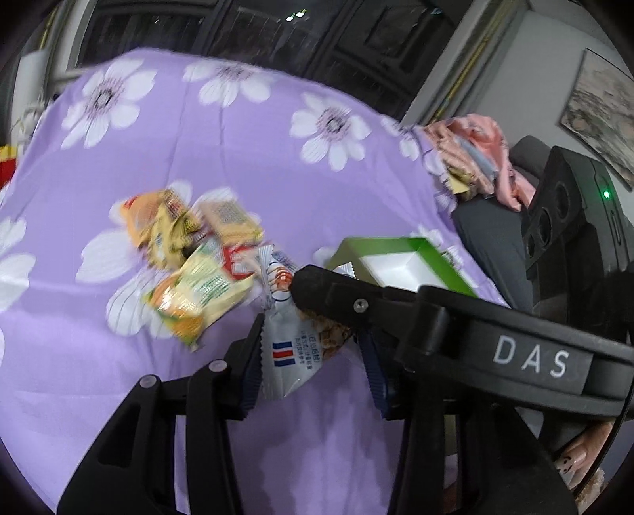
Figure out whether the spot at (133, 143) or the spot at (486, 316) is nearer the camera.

the spot at (486, 316)

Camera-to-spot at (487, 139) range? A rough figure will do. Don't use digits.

six hundred eighty-three millimetres

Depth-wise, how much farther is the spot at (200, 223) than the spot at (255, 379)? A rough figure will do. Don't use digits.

one hundred fifty-two millimetres

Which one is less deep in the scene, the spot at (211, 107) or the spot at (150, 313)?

the spot at (150, 313)

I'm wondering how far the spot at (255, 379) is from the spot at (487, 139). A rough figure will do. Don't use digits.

one thousand thirty-six millimetres

